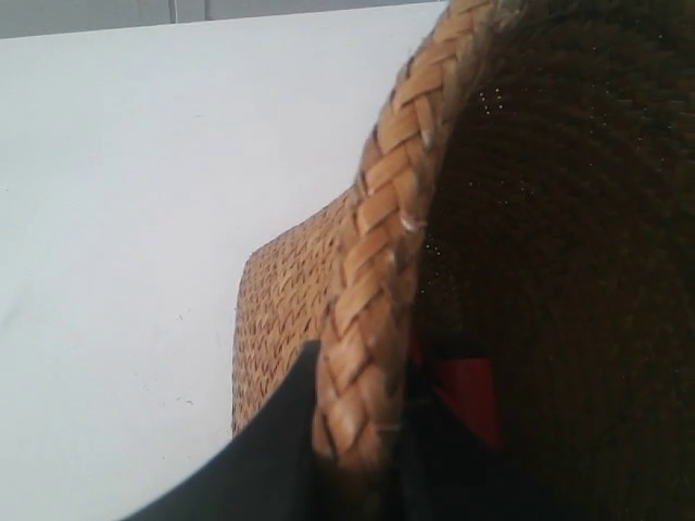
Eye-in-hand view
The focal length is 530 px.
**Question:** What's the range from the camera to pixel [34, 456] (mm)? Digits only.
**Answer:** 322

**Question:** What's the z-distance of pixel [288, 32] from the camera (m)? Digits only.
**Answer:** 0.651

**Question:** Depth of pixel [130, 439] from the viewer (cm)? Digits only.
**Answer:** 33.8

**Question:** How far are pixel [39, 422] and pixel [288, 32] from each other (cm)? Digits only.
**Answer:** 49.7

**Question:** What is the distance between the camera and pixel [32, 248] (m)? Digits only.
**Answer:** 0.410

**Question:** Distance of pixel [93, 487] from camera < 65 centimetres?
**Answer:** Yes.

